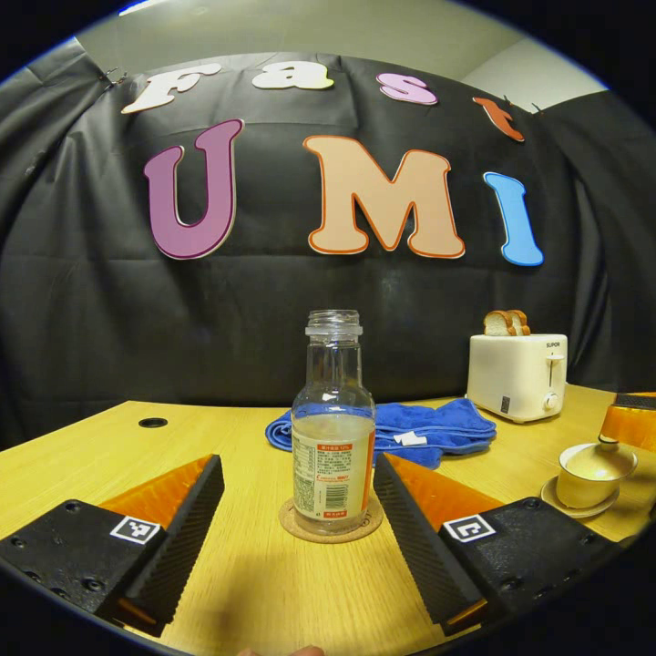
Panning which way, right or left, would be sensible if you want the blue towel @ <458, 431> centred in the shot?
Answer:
right
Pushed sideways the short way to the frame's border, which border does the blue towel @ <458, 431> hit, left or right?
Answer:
right
